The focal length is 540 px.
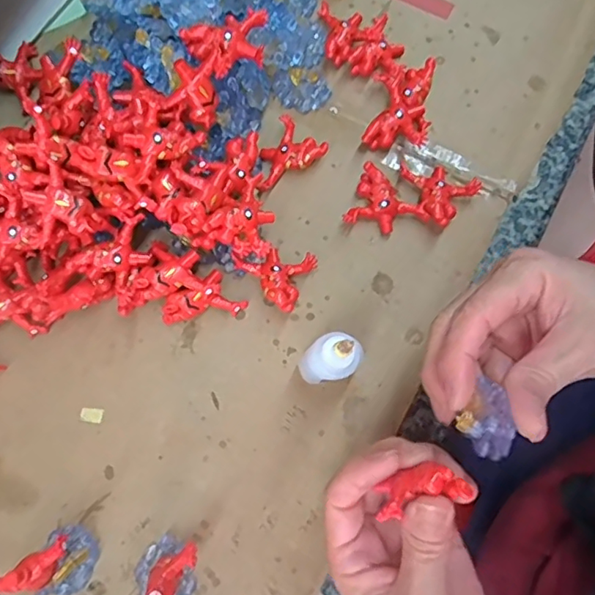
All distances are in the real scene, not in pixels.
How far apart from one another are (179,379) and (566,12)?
1.167 ft

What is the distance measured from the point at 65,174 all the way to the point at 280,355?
0.157 m

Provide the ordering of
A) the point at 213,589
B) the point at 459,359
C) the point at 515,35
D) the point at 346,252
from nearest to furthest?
the point at 459,359
the point at 213,589
the point at 346,252
the point at 515,35

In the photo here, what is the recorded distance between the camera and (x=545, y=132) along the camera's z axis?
0.355 meters

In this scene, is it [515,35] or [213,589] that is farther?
[515,35]

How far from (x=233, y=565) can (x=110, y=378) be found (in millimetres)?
125

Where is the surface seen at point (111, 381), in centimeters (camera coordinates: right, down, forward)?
(-10.9, 4.9, 31.8)

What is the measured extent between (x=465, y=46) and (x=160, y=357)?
0.287 m

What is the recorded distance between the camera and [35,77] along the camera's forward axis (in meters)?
0.336

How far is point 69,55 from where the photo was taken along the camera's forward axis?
0.316 meters

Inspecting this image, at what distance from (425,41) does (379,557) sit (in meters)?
0.321

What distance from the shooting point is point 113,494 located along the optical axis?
302mm

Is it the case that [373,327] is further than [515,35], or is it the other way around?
[515,35]

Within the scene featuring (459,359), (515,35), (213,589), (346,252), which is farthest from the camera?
(515,35)

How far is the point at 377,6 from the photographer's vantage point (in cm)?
37.6

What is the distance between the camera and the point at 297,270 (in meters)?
0.325

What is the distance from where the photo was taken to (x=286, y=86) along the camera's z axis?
1.162 ft

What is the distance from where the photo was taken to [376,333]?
0.326 metres

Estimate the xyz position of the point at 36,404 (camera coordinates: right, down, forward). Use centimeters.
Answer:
(-15.3, 6.2, 31.6)

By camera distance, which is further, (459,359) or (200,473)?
(200,473)

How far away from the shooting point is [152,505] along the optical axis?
30.1 centimetres

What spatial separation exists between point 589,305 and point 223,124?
0.722ft

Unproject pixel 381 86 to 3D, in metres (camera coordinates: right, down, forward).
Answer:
(0.055, -0.139, 0.356)
